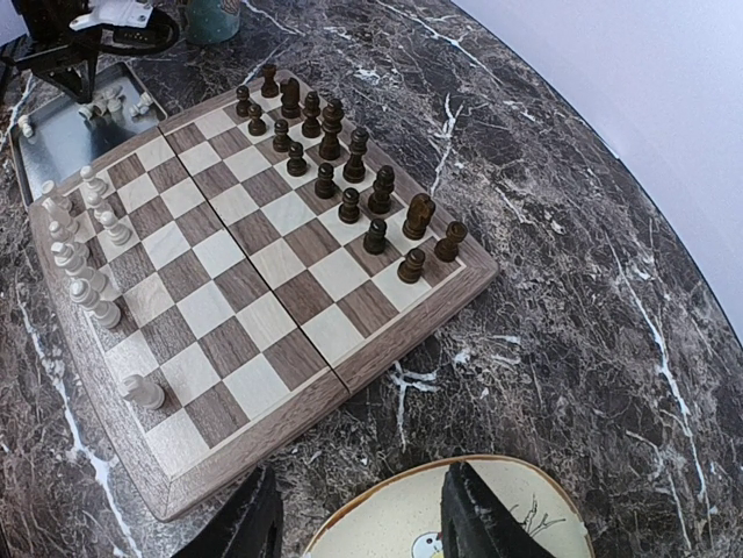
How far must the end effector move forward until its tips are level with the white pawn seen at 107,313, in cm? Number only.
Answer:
13
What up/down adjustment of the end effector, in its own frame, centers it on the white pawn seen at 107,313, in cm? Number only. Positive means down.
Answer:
3
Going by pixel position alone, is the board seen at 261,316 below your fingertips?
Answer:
no
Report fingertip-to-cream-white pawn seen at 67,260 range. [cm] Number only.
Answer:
22
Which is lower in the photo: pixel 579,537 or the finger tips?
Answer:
pixel 579,537
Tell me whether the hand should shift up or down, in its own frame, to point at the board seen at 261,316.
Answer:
down
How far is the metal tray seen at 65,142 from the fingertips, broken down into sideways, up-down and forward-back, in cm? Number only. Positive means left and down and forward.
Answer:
[32, -8, 30]
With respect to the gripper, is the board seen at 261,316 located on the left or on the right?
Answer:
left
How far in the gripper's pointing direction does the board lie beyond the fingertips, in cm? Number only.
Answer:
15
